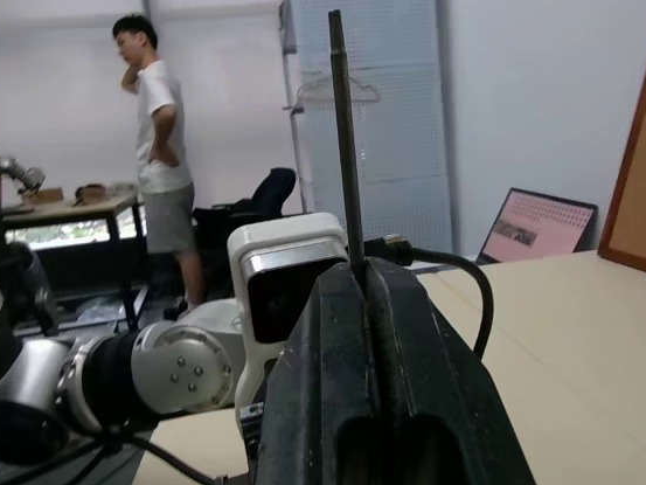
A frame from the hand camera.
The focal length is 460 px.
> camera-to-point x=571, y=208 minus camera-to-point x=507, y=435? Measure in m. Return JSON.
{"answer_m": 0.932}
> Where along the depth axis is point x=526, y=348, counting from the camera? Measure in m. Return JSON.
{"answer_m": 0.495}
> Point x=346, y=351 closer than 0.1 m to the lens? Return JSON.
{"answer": true}
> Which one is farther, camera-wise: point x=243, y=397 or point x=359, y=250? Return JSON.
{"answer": "point x=243, y=397"}
